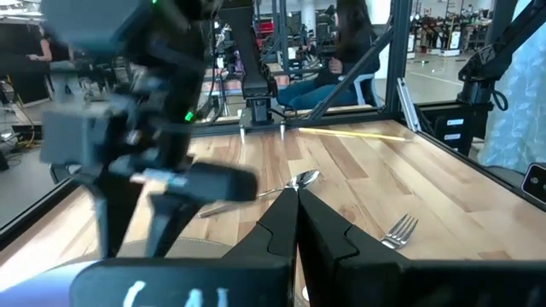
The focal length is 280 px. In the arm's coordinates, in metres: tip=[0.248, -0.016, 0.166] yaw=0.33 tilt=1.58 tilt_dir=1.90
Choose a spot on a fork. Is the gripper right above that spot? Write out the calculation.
Fork: at (395, 239)
Where the gripper would land: below the picture
Error right in the picture ~ 0.123 m
Error up in the picture ~ 0.184 m
Picture right, in the arm's axes = (cos(yaw), sin(yaw)) = (cos(0.33), sin(0.33)) = (0.946, 0.324)
Picture up, in the arm's axes = (-sin(yaw), cos(yaw)) = (-0.324, 0.946)
Move = error right * picture right + error up * picture up = 0.123 * (0.946, 0.324) + 0.184 * (-0.324, 0.946) = (0.057, 0.214) m
Target = tip + move = (0.248, -0.016) + (0.057, 0.214) = (0.305, 0.198) m
Distance to move = sqrt(0.057**2 + 0.214**2) = 0.221 m
Lined up (within 0.02 m)? 0.221 >= 0.02, so no
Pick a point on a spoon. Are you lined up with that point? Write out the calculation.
Spoon: at (302, 180)
Where the gripper would land: below the picture
Error right in the picture ~ 0.024 m
Error up in the picture ~ 0.327 m
Picture right, in the arm's axes = (cos(yaw), sin(yaw)) = (cos(0.33), sin(0.33)) = (0.946, 0.324)
Picture up, in the arm's axes = (-sin(yaw), cos(yaw)) = (-0.324, 0.946)
Move = error right * picture right + error up * picture up = 0.024 * (0.946, 0.324) + 0.327 * (-0.324, 0.946) = (-0.083, 0.317) m
Target = tip + move = (0.248, -0.016) + (-0.083, 0.317) = (0.165, 0.301) m
Distance to move = sqrt((-0.083)**2 + 0.317**2) = 0.328 m
Lined up (within 0.02 m)? 0.328 >= 0.02, so no
